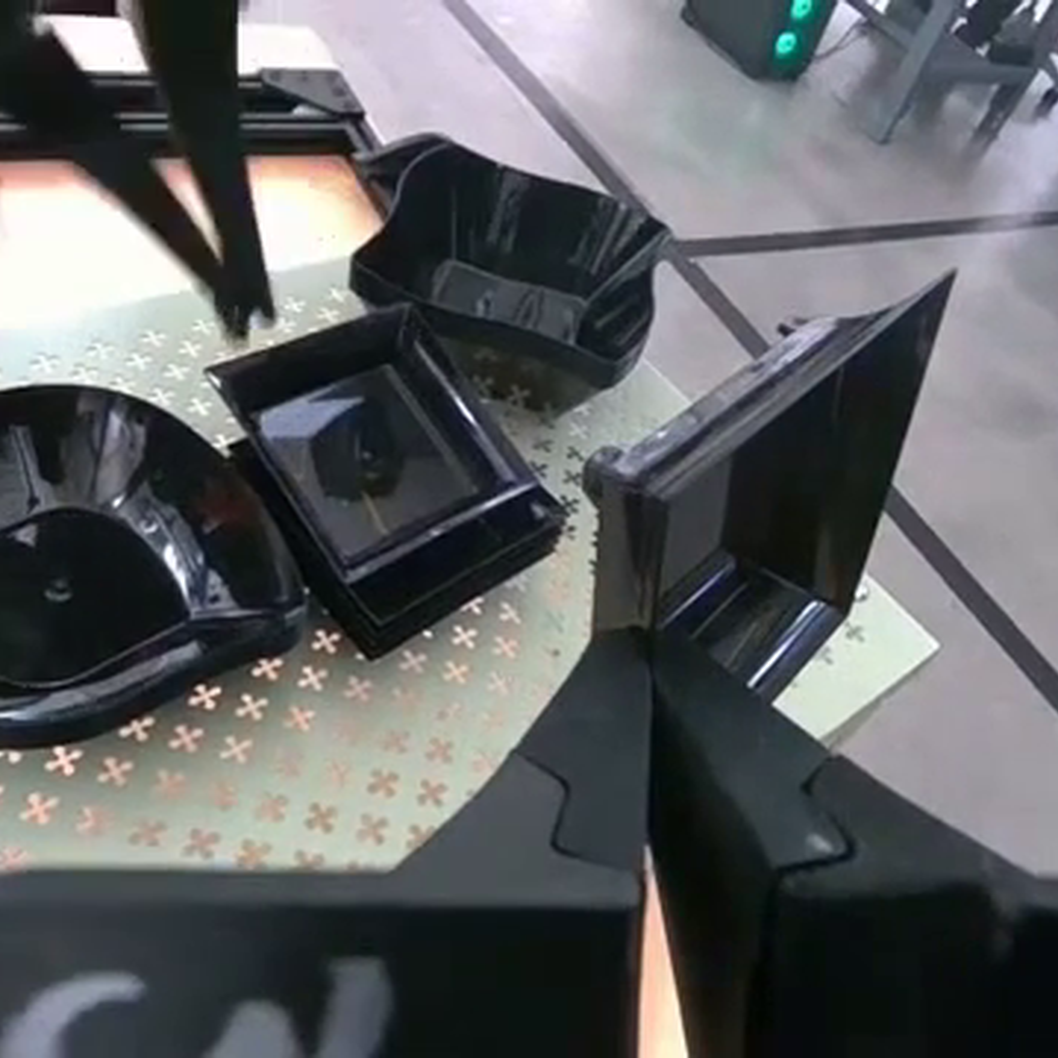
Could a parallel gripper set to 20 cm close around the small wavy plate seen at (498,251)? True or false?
true
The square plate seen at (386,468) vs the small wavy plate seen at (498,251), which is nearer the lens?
the square plate
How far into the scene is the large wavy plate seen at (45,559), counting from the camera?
22.2 cm
